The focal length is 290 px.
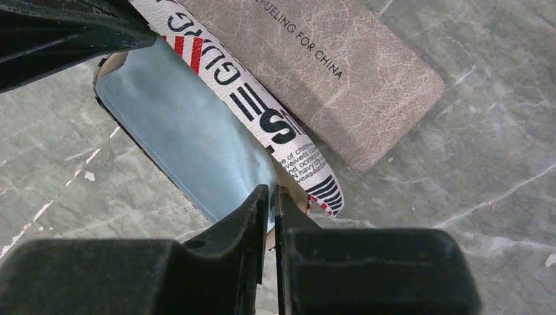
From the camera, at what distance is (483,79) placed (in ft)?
0.566

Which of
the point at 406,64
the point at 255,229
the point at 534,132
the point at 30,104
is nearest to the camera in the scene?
the point at 255,229

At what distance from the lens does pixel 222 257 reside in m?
0.047

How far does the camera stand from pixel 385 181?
0.184 m

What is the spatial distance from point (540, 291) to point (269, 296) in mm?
173

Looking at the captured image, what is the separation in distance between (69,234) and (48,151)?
66 mm

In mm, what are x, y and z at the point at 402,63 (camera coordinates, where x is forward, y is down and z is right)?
(145, -47, 62)

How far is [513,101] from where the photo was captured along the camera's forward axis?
171 millimetres

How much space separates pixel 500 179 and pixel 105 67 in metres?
0.255

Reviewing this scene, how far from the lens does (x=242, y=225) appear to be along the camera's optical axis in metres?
0.089

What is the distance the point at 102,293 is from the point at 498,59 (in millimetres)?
218

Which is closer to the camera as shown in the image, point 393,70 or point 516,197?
point 393,70

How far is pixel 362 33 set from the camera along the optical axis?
14.7cm

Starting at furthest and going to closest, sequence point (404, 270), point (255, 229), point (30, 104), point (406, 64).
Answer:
point (30, 104) > point (406, 64) > point (255, 229) > point (404, 270)

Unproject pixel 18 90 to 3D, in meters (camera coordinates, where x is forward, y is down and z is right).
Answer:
(0.214, -0.050, -0.201)

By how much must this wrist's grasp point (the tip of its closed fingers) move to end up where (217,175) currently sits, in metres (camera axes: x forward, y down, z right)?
(0.025, -0.007, -0.035)

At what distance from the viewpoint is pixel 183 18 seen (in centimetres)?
12.0

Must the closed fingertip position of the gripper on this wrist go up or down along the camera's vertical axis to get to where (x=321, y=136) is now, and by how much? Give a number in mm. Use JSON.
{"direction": "up", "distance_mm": 29}

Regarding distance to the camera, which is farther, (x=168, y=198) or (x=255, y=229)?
(x=168, y=198)

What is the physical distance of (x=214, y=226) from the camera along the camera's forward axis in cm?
8.8

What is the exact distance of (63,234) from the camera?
21.7 cm

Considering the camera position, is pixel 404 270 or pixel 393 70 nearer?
pixel 404 270

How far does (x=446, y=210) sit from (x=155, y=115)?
0.194 metres

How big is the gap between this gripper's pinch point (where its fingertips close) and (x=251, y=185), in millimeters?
24

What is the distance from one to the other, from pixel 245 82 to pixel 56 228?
0.681 feet

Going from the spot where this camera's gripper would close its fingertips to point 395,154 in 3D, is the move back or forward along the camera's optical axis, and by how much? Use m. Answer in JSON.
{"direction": "forward", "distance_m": 0.033}

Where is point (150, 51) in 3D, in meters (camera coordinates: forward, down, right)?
(0.171, -0.063, -0.080)
